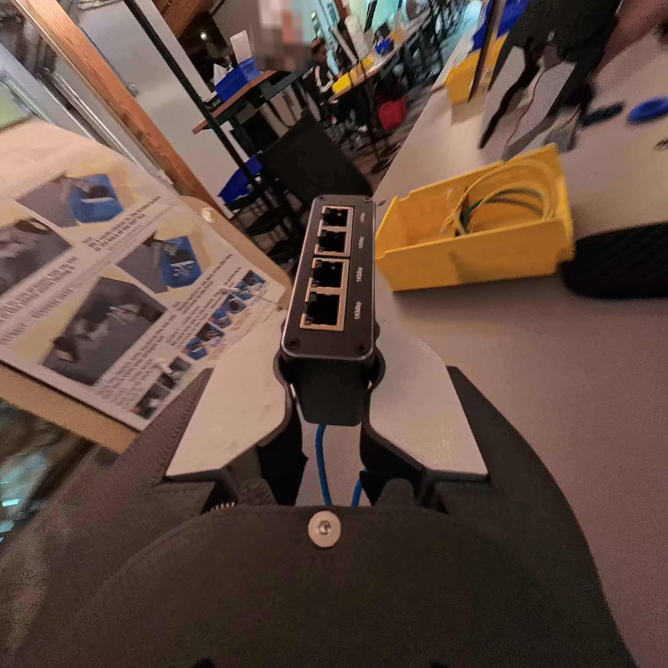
Query: Report the depth value at the point at (148, 75).
Result: 405 centimeters.
Query: Figure out the depth difference between the point at (132, 411) and the closer point at (356, 256)
Result: 23 centimeters.
Query: Determine the additional camera distance of the point at (83, 491) over the point at (653, 647).
Result: 169 centimeters.
Query: How far back from the lens is the point at (145, 151)?
Result: 243 centimeters.
